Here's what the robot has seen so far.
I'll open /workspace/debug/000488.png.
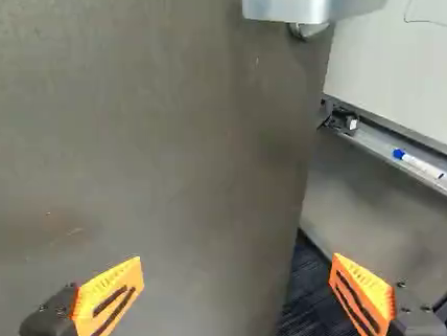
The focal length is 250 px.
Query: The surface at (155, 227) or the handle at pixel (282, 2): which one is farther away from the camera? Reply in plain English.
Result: It's the surface at (155, 227).
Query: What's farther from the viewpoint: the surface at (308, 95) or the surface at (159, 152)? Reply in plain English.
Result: The surface at (308, 95) is the more distant one.
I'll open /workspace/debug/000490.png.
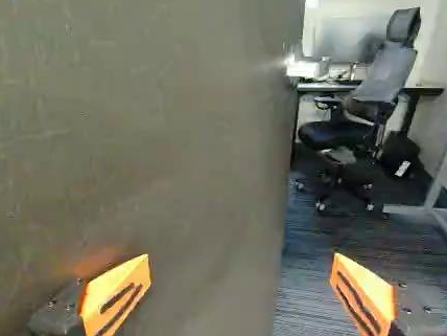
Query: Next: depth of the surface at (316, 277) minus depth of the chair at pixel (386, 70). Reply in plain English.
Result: Just about -18.8 inches.
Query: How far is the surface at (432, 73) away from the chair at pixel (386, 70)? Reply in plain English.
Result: Looks like 43.9 inches.
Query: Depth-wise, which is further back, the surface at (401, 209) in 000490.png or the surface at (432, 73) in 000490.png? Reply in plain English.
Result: The surface at (432, 73) in 000490.png, I'd say.
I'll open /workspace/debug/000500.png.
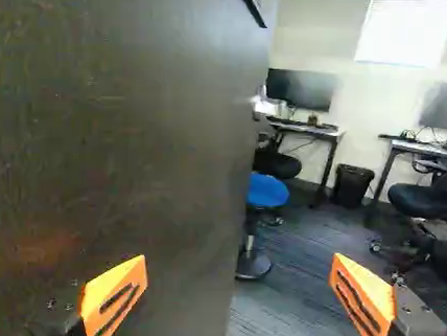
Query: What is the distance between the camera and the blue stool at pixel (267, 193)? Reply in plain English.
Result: I'd estimate 49.9 inches.
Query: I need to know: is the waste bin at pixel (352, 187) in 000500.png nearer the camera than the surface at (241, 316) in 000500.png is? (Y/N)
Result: N.
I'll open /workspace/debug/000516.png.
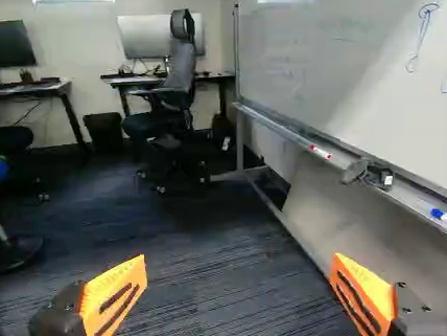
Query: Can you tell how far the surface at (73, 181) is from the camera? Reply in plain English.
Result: Its depth is about 91.5 inches.
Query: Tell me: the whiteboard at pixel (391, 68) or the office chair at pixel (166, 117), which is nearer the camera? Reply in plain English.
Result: I'd say the whiteboard.
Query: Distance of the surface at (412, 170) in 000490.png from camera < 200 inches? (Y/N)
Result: Y.
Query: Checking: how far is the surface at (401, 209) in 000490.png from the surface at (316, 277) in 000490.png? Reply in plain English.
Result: Around 36.6 inches, point to point.
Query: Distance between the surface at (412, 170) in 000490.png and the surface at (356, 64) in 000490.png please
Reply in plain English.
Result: It comes to 45.9 inches.
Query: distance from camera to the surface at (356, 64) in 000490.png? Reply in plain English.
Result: It's 101.7 inches away.
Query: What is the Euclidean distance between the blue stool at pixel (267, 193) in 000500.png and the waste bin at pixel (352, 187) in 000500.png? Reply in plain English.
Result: approx 69.8 inches
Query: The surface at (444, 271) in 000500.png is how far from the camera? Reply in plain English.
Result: Close to 61.6 inches.
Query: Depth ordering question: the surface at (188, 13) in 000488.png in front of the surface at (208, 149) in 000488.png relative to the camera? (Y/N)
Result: Y.
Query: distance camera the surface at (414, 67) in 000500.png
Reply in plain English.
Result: It's about 94.1 inches away.
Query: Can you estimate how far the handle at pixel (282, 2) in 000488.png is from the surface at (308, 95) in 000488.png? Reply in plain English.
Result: ~6.9 inches
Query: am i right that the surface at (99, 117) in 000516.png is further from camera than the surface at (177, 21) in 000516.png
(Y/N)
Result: Y.
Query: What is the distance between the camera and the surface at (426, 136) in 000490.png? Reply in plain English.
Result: About 89.9 inches.
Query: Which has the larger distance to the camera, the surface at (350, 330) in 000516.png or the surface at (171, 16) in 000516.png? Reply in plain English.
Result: The farther one is the surface at (171, 16) in 000516.png.
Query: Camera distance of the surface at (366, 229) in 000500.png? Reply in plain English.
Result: Looks like 85.3 inches.
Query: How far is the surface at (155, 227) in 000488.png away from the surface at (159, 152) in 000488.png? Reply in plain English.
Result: Looks like 2.8 inches.
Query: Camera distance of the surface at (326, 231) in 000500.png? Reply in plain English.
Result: Looks like 80.3 inches.
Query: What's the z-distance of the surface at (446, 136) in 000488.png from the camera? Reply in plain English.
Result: It's about 21.3 inches away.
